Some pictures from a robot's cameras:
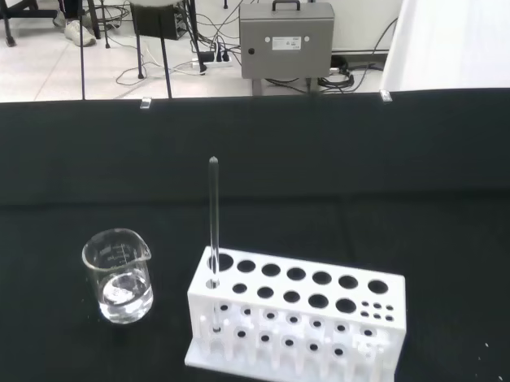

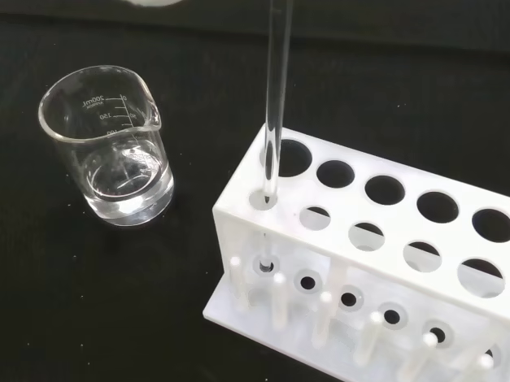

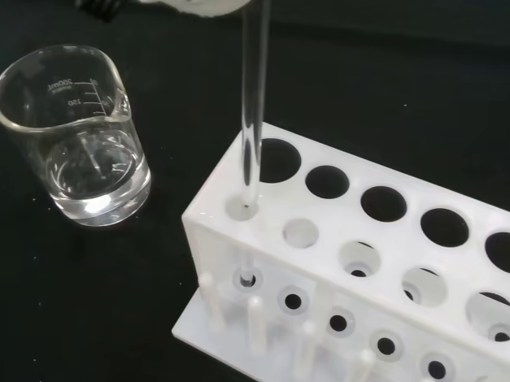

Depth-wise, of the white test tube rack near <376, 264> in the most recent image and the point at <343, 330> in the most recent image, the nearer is the white test tube rack near <376, 264> in the most recent image.
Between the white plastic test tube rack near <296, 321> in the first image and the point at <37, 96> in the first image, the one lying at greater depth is the point at <37, 96> in the first image.
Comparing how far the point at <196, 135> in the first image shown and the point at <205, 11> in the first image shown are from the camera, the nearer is the point at <196, 135> in the first image shown.
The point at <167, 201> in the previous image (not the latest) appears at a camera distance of 0.4 m.
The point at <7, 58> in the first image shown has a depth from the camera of 3.0 m.
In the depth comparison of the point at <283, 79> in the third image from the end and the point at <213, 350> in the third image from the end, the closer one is the point at <213, 350> in the third image from the end.
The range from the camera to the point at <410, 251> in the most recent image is 0.2 m.
